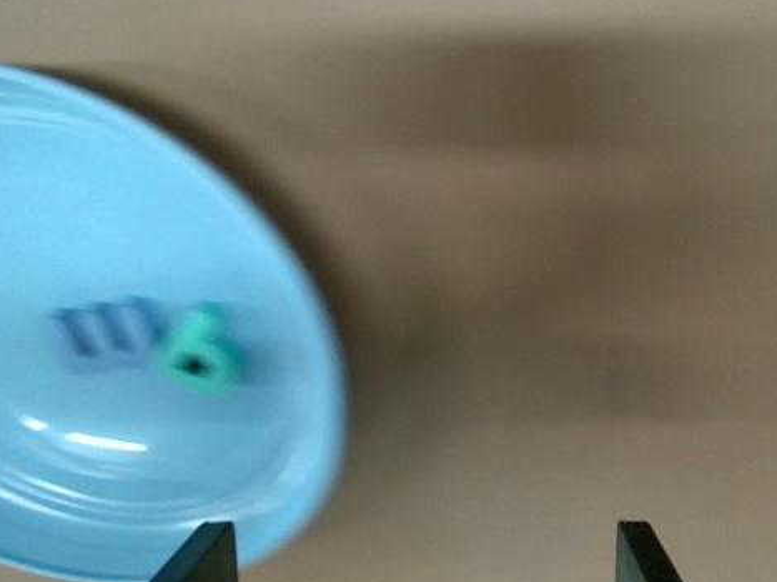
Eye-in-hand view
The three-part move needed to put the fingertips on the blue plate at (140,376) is 4.3in left, 1.0in up and 2.7in forward.
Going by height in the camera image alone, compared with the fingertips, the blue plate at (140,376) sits higher.
